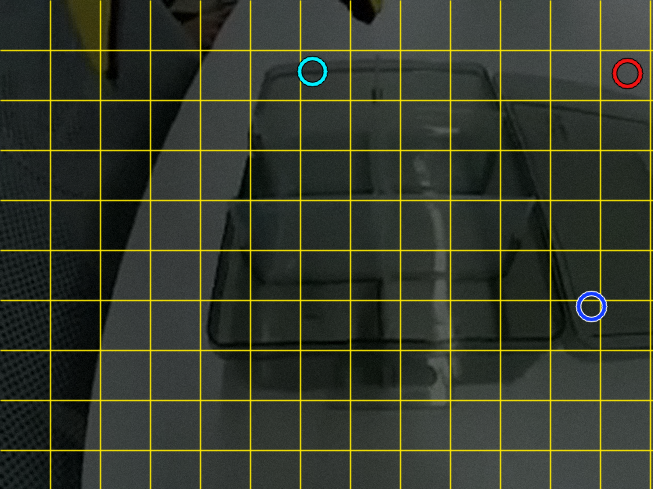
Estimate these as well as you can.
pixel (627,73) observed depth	30 cm
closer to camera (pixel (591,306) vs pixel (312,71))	pixel (591,306)
